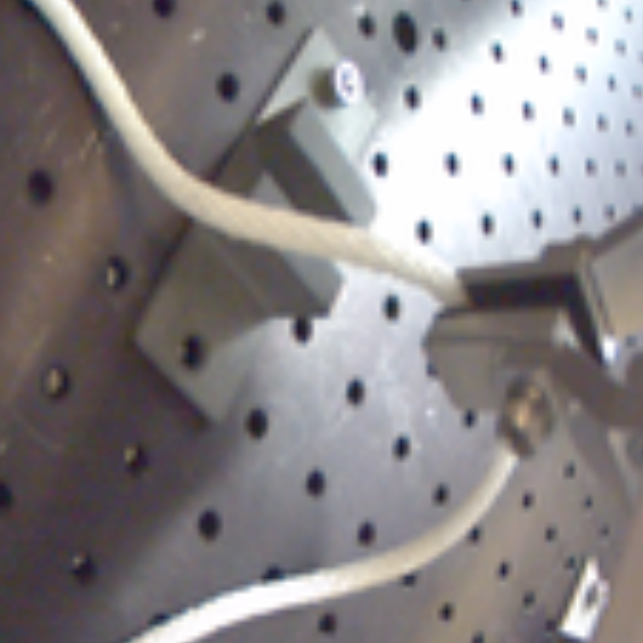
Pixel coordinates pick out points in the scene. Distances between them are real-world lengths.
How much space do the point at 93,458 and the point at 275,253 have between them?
5.7 centimetres

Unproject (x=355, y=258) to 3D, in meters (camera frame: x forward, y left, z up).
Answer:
(0.121, -0.007, 0.010)

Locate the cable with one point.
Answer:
[173, 179]

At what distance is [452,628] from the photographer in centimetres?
21.1

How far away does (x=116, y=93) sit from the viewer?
0.130 metres

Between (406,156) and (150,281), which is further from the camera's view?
(406,156)

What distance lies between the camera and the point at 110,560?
0.137 meters

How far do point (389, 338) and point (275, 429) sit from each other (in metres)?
0.046

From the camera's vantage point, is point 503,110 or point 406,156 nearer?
point 406,156

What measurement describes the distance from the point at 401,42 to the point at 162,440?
13.5cm

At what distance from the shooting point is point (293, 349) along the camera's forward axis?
6.62 inches

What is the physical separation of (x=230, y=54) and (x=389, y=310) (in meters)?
0.082

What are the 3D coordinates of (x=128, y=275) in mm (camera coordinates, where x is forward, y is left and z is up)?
(141, 47, 8)

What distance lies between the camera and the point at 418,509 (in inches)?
7.79

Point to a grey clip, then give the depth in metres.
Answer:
(247,258), 0.145 metres

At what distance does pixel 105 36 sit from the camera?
0.441 ft

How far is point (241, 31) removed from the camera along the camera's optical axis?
0.513ft

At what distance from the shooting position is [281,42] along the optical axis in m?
0.164
